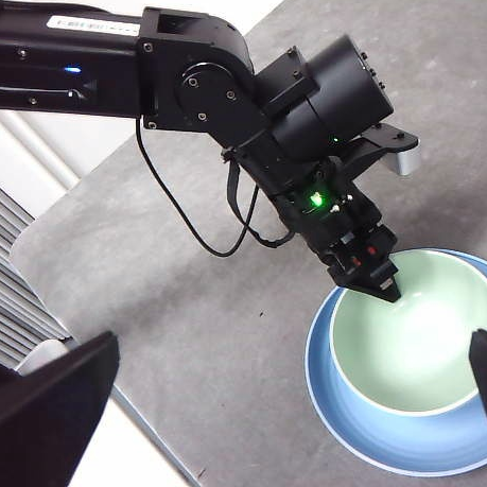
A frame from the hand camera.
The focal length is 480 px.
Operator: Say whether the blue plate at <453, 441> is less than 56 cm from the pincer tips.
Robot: Yes
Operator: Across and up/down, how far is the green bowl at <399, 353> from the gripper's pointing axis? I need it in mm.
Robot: You'd move 90 mm to the right and 174 mm down.
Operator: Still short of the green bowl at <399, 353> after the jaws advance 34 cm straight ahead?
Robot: No
